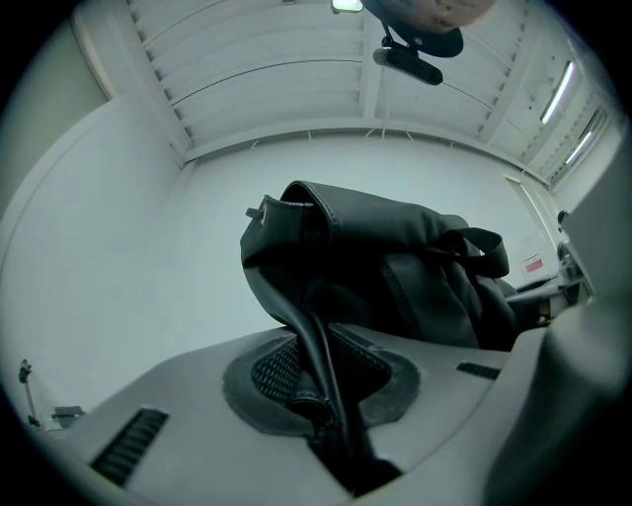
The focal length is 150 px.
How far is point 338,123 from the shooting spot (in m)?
1.09

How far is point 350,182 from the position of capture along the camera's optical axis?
96.0cm

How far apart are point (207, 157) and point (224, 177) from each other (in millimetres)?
652

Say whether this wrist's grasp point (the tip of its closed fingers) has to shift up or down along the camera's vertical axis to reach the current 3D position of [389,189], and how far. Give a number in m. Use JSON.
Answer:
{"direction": "up", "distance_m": 0.492}

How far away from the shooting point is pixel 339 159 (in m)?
1.08

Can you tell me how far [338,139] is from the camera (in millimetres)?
1219

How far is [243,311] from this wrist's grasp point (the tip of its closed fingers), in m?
0.68

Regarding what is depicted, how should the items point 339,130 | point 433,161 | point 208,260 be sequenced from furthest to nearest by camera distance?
point 339,130
point 433,161
point 208,260

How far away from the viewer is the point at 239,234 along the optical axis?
2.710ft

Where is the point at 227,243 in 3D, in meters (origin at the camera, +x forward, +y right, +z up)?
(0.800, -0.528, 0.052)

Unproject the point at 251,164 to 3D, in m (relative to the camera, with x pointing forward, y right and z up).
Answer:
(1.124, -0.572, 0.767)

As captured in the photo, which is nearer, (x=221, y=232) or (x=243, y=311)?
(x=243, y=311)

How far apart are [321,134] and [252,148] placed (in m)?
0.71

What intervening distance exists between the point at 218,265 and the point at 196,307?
0.875 feet

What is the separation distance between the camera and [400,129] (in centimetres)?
112.0

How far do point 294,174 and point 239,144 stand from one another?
88.4 cm

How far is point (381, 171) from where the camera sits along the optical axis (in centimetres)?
100.7

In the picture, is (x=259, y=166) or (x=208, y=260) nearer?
(x=208, y=260)

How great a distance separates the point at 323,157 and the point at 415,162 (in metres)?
0.82

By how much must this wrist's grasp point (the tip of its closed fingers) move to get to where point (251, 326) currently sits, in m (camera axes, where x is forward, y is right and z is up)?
(0.501, -0.311, -0.289)

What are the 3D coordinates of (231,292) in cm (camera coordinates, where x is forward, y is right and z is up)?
(68.0, -43.3, -20.1)

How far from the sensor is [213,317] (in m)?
0.62

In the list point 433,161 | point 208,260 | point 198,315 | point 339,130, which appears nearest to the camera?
point 198,315

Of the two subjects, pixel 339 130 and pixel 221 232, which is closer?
pixel 221 232

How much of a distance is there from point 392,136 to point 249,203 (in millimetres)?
1584

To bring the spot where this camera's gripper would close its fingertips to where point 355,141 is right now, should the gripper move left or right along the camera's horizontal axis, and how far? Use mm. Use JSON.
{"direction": "right", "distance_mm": 361}

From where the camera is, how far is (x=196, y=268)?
29.02 inches
